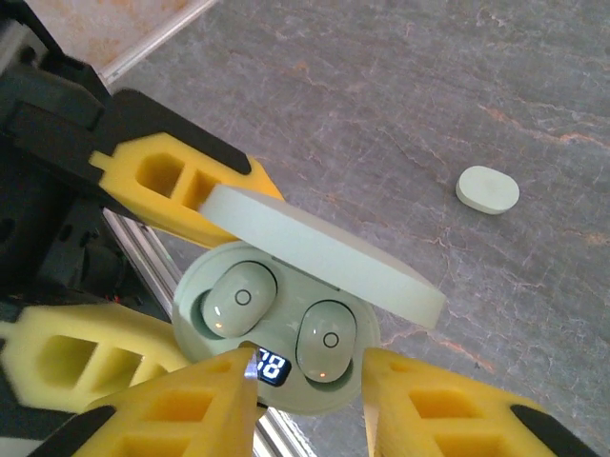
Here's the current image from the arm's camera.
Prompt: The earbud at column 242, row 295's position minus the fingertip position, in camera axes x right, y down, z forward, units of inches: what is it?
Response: (-0.7, -0.7, 0.1)

